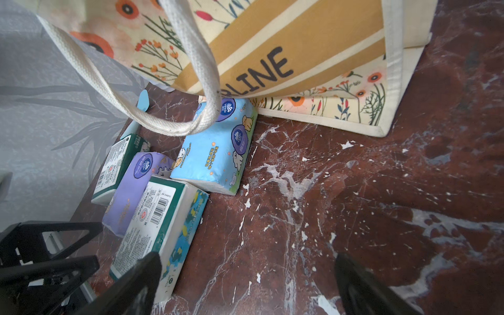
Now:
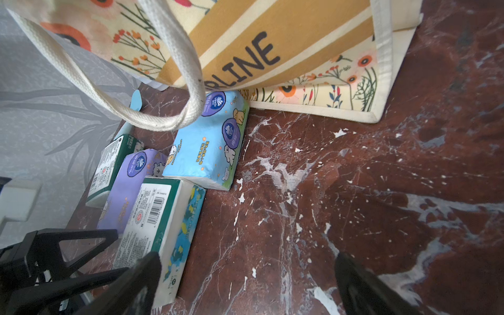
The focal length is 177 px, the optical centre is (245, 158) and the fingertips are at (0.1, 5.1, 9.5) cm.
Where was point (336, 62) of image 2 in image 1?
[347, 77]
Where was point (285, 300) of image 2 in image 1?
[289, 306]
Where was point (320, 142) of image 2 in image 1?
[327, 152]
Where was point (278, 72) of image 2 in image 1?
[290, 84]
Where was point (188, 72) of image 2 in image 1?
[208, 84]
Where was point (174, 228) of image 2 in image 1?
[175, 230]
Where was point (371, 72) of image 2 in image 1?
[380, 88]
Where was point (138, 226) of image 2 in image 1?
[142, 224]
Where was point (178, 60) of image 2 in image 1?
[200, 73]
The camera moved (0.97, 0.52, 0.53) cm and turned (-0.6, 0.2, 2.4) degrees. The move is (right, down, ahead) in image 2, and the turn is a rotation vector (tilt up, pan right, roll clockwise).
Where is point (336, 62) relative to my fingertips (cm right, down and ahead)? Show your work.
Same point in image 1: (347, 77)
Lens distortion: small
Corrected for the turn = (347, 77) rotated by (0.6, -0.2, -2.4) degrees = (343, 71)
Parallax in y = 71 - 62 = 9 px, too small to triangulate
Depth by eye ≈ 17.2 cm
Right of the camera ≈ 8.9 cm
Down from the camera ≈ -8.7 cm
Offset = (right, down, depth) - fingertips = (8.9, -8.7, 17.2) - (0.1, 5.1, 9.5) = (8.8, -13.8, 7.7) cm
Is that point where the fingertips would close? no
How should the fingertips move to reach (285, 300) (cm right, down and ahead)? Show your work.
Same point in image 1: (289, 306)
Lens distortion: small
Corrected for the turn = (289, 306) rotated by (0.6, -0.2, -2.4) degrees = (294, 301)
Parallax in x = 294 - 285 = 9 px, too small to triangulate
Depth by eye ≈ 17.0 cm
Right of the camera ≈ 3.8 cm
Down from the camera ≈ 12.7 cm
Offset = (right, down, depth) - fingertips = (3.8, 12.7, 17.0) - (0.1, 5.1, 9.5) = (3.7, 7.6, 7.5) cm
Is that point where the fingertips would close? no
